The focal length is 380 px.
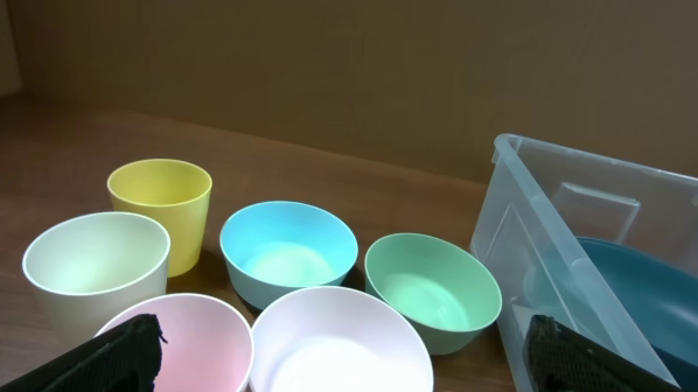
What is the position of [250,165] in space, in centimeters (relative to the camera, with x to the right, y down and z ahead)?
(-13.9, -4.3, 53.3)

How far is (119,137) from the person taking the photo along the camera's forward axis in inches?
20.93

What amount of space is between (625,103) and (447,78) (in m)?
0.265

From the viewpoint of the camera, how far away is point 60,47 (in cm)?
57.6

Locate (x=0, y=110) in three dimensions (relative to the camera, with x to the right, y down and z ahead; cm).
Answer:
(-50.1, -12.3, 53.5)

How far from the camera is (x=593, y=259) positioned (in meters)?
0.401

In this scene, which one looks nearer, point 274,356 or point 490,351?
point 274,356

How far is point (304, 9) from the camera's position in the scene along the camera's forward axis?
53.0 centimetres

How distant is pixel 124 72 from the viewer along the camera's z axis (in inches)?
23.13

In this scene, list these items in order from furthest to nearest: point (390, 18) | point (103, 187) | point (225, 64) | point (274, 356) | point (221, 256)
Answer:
point (225, 64) → point (390, 18) → point (103, 187) → point (221, 256) → point (274, 356)

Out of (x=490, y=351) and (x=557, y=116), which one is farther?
(x=557, y=116)

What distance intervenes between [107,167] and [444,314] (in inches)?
16.67

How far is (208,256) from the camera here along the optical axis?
1.170ft

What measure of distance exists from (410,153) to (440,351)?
0.380 m

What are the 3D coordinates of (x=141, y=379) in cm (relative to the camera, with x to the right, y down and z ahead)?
(-4.8, 4.2, 8.6)

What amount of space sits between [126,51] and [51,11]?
0.114 m

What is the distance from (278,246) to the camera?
1.255ft

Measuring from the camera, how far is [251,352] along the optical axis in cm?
18.2

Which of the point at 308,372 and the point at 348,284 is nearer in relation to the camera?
the point at 308,372

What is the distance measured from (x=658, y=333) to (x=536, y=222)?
19.5 centimetres

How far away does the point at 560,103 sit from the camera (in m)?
0.566

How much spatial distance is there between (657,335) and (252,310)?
371 mm

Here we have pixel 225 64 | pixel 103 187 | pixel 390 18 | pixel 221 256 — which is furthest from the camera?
pixel 225 64
